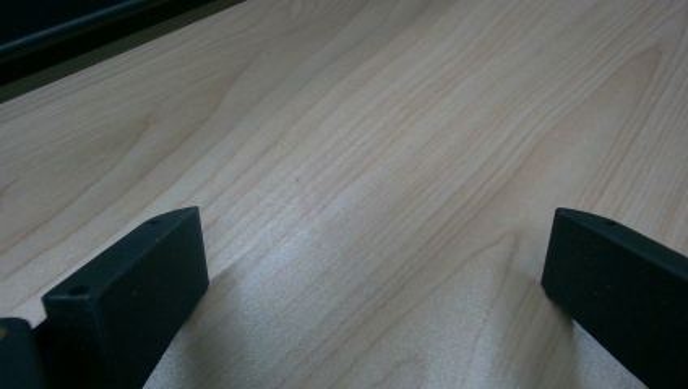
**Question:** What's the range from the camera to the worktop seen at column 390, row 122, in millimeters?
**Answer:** 136mm.

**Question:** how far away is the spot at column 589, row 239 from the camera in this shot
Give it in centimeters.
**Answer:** 7.2cm.

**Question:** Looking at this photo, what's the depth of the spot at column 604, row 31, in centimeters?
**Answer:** 18.0cm.

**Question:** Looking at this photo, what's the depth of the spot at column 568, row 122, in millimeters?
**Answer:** 138mm.

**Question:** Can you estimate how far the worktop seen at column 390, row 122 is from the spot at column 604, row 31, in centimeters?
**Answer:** 13.6cm.

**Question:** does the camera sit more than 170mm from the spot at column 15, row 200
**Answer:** No.

